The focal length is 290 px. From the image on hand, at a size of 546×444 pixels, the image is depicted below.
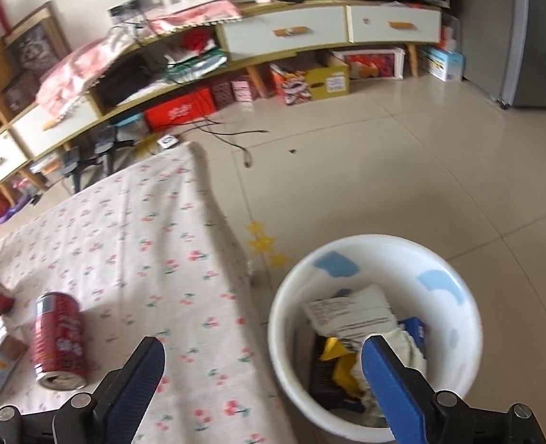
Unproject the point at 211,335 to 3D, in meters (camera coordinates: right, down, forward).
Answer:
(-0.051, 0.093, 0.226)

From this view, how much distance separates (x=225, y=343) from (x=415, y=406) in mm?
182

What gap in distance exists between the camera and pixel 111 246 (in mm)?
306

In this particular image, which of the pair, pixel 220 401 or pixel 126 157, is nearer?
pixel 220 401

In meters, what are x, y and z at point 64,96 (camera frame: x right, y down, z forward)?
(-0.764, -0.503, 0.826)

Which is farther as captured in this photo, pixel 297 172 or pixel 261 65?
pixel 261 65

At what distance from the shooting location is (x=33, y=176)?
102.8 cm

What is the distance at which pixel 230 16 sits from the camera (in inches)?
32.81

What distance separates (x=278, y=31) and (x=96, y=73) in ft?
2.186

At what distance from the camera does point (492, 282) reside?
0.517m

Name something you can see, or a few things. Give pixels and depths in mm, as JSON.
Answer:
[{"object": "white waste bin", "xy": [450, 333], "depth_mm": 239}]

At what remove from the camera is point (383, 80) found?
1.186 m

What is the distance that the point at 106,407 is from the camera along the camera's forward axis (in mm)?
59

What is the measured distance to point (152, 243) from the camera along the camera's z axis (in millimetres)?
299

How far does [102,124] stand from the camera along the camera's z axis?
102.8 centimetres

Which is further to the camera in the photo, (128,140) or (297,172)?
(128,140)

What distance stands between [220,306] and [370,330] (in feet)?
0.480

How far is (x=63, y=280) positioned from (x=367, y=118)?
3.304 feet
